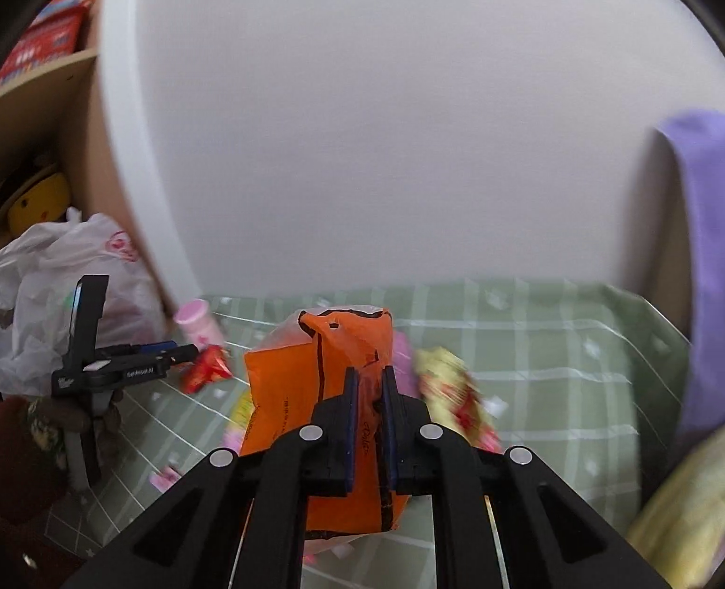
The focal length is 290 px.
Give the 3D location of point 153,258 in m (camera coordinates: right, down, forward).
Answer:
(-0.313, -0.057, 0.352)

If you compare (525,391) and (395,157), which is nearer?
(525,391)

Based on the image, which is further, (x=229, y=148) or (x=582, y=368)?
(x=229, y=148)

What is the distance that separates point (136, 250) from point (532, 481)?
47.5 cm

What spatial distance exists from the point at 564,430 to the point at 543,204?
0.605ft

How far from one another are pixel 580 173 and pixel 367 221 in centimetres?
20.3

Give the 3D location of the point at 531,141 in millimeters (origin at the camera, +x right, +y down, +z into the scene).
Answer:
(132, -122, 177)

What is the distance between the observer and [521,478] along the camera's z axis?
50mm

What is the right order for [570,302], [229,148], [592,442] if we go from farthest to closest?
[229,148]
[570,302]
[592,442]

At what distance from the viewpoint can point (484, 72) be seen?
0.16 m

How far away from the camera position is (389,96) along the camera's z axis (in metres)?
0.20

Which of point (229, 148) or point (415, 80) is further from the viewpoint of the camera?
point (229, 148)

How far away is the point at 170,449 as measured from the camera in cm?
22.5

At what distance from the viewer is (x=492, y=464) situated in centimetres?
6.2

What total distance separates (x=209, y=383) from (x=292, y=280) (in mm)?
164

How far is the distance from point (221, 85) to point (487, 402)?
0.40 metres

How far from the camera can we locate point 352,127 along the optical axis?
0.729 ft

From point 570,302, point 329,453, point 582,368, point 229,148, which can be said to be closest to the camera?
point 329,453

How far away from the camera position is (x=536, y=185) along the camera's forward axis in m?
0.20

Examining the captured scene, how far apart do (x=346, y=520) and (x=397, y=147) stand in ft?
0.82

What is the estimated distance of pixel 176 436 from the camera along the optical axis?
23.9 cm

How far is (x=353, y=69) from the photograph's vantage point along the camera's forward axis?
18.8 centimetres

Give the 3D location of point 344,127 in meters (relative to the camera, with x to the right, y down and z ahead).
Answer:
(-0.016, -0.146, 0.224)
